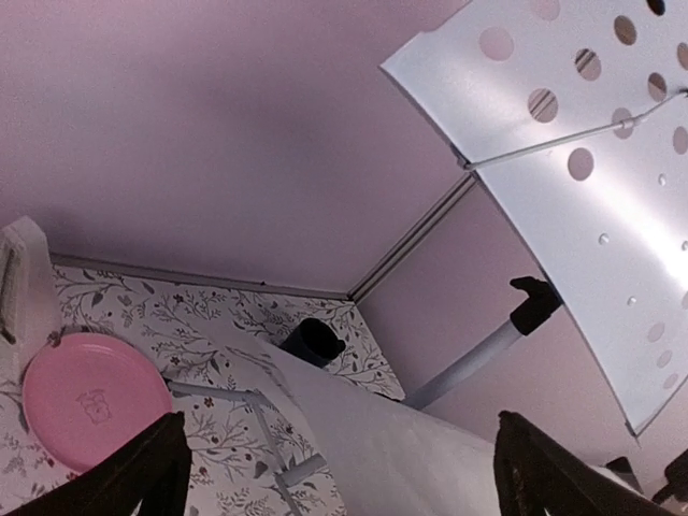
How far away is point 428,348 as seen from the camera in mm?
856

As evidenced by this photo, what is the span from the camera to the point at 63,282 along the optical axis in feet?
1.463

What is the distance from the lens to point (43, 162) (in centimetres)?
37.3

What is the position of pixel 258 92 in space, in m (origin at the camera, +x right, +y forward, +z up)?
(-0.115, 0.470, 0.223)

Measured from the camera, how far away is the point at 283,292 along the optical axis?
0.816 metres

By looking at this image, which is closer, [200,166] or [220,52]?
[220,52]

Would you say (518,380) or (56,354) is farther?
(518,380)

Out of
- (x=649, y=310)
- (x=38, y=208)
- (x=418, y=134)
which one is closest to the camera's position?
(x=649, y=310)

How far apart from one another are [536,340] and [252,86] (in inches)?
28.08

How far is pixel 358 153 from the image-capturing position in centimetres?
64.5

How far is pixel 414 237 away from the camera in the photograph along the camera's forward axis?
0.919 m

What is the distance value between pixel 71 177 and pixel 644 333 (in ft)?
2.207

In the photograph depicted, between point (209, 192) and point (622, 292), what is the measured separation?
55.8 centimetres

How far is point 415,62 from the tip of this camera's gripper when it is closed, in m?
0.170

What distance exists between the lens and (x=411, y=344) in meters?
0.889

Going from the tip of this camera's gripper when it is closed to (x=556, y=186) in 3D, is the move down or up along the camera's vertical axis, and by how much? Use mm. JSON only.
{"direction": "up", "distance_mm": 90}

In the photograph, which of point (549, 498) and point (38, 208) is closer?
point (549, 498)

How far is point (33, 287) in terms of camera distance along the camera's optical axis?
0.913 ft

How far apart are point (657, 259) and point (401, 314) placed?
745 millimetres

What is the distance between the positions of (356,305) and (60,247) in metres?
0.755

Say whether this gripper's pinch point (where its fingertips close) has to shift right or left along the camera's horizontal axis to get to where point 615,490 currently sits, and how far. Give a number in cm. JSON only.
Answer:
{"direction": "right", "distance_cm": 5.5}

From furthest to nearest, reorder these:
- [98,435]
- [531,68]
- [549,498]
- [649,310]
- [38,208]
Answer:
1. [38,208]
2. [98,435]
3. [649,310]
4. [531,68]
5. [549,498]

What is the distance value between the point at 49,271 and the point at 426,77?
0.386 m

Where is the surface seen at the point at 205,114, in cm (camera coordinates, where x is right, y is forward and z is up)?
(-18.5, 45.7, 19.0)

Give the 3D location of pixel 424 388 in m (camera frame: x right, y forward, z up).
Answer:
(0.078, 0.324, -0.127)

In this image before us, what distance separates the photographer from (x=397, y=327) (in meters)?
0.926

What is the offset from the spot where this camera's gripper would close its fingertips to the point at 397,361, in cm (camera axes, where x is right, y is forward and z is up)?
(14.4, 81.2, -22.6)
